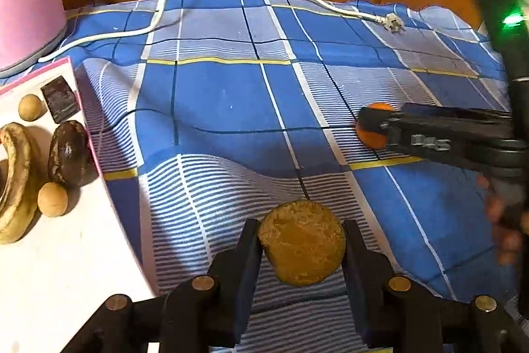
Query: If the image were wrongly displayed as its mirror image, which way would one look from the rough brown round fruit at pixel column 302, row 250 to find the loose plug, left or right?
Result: left
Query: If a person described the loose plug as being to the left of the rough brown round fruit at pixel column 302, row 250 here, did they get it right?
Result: no
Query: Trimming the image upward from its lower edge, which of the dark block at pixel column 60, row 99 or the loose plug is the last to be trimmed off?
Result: the loose plug
